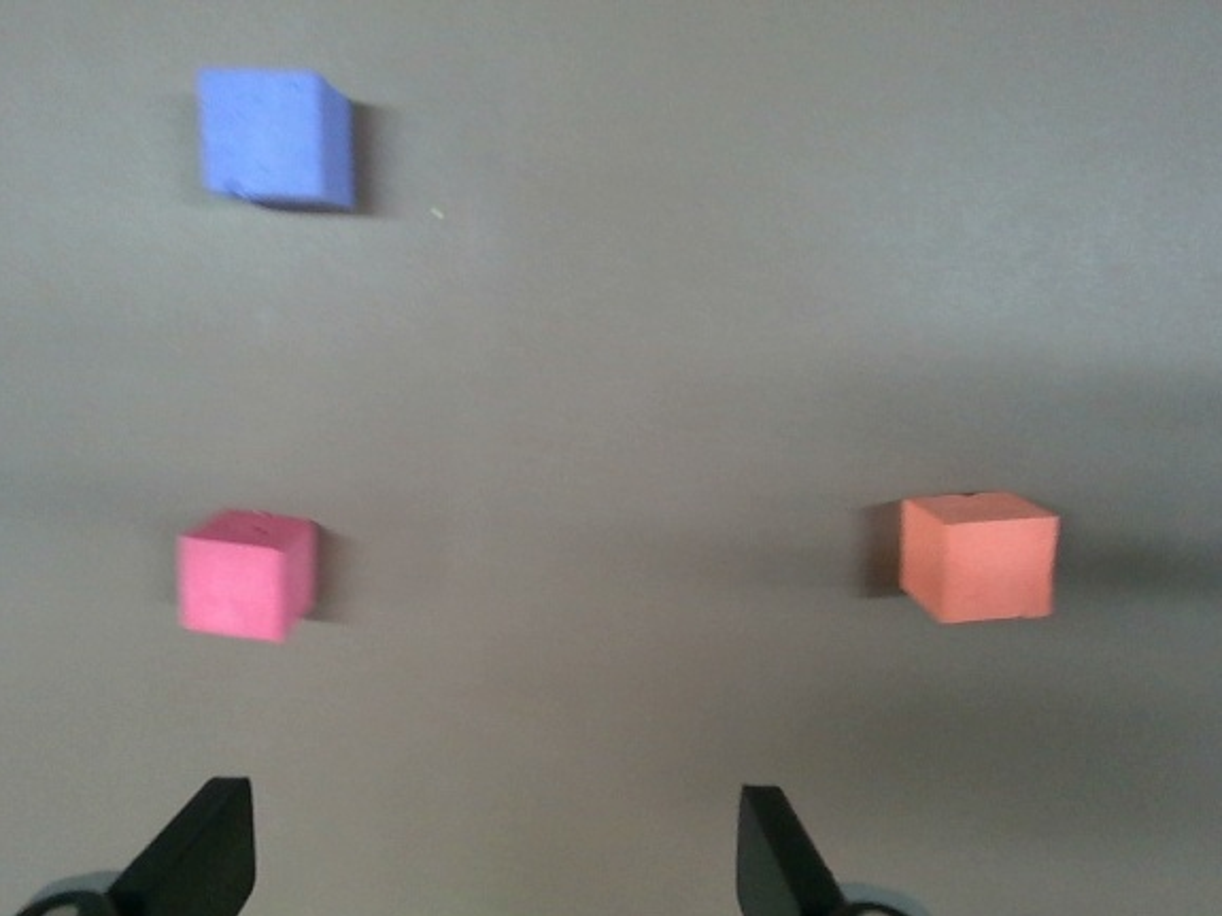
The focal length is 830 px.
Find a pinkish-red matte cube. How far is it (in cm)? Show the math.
Location: (247, 564)
Opposite edges: (180, 573), (316, 578)
Size in pixels = √((316 - 180)² + (578 - 573)²) = 136 px
True size ≈ 8.3 cm
Depth = focal length × true size / size in pixels = 830 × 8.3 / 136 = 50.7 cm
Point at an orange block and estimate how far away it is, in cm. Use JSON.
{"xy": [978, 553], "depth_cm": 45.7}
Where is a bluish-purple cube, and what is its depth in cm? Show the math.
Location: (275, 126)
Opposite edges: (202, 139), (351, 139)
Size in pixels = 351 - 202 = 149 px
True size ≈ 7.9 cm
Depth = focal length × true size / size in pixels = 830 × 7.9 / 149 = 44.0 cm
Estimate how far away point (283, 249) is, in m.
0.485
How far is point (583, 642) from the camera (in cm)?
54.5
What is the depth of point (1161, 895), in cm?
57.5
